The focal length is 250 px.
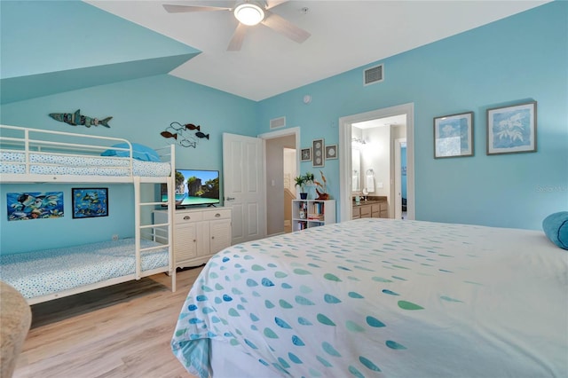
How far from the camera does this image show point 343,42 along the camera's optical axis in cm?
291

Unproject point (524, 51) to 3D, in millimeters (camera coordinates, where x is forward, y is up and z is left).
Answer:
(2457, 1325, -2321)

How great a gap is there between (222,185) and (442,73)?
3.49 meters

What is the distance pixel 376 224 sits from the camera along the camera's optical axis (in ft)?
7.22

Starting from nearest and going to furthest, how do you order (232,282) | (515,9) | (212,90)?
(232,282), (515,9), (212,90)

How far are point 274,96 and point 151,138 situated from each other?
2.27 m

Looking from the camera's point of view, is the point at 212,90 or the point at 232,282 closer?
the point at 232,282

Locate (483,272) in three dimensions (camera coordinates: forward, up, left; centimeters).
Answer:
(95, -31, -74)

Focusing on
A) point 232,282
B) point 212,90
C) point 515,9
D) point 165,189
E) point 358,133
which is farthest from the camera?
point 358,133

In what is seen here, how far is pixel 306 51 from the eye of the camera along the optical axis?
3107 mm

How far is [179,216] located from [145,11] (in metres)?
2.26

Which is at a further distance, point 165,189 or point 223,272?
point 165,189

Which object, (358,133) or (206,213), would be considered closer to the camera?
(206,213)

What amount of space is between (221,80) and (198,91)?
45cm

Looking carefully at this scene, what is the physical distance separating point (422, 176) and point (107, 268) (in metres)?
3.50

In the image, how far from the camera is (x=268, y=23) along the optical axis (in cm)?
220

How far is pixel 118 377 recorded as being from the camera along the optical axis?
5.02ft

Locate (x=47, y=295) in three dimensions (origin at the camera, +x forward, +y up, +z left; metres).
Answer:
(2.03, -0.85, 1.89)

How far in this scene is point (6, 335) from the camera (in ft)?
1.02

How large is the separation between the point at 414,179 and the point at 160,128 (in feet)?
11.6

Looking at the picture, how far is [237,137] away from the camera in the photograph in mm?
4520

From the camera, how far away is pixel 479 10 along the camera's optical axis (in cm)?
242

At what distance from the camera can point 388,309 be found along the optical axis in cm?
79
